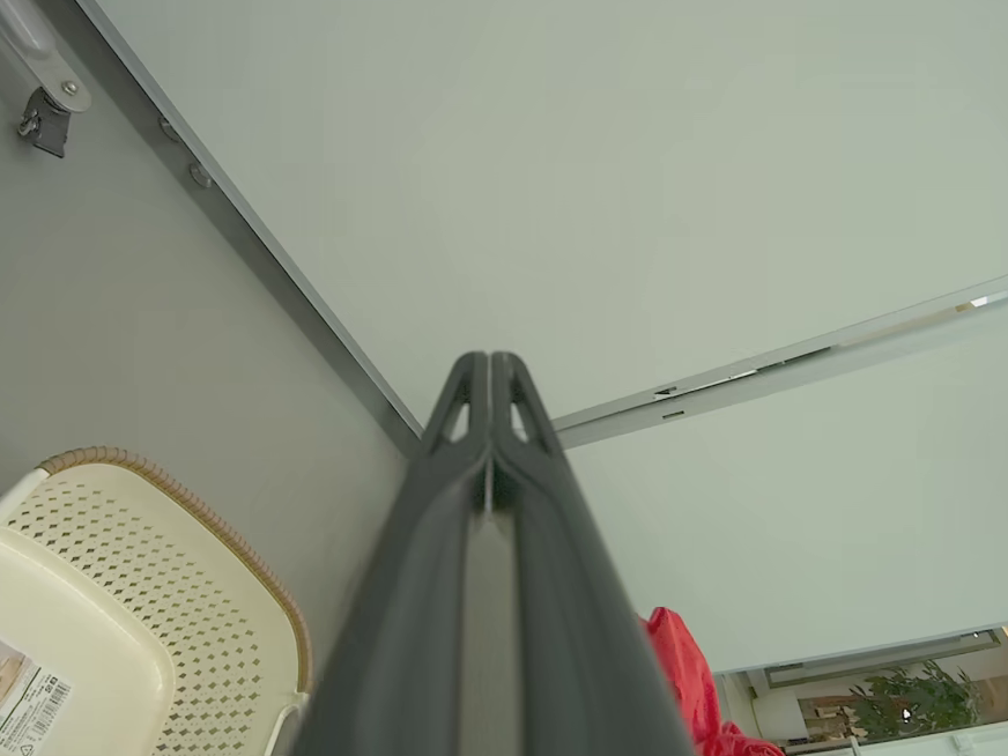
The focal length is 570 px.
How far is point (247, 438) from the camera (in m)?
0.72
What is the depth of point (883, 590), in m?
1.17
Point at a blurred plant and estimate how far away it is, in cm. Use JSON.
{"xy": [910, 698], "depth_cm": 331.4}
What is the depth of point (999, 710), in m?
3.00
